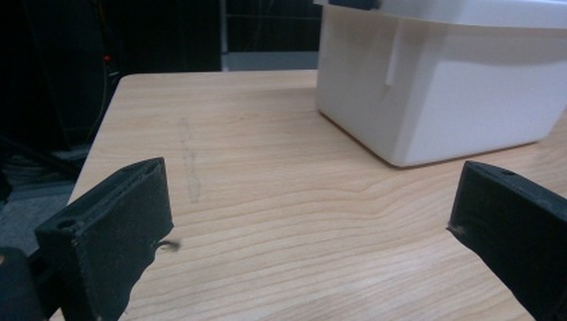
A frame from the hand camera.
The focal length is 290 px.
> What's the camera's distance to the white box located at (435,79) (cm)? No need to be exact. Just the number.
21
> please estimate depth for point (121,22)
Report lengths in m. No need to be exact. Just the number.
1.53
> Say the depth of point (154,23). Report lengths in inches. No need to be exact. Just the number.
63
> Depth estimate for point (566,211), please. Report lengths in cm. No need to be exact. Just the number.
6
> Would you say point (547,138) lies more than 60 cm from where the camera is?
No.
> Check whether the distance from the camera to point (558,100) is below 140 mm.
No.
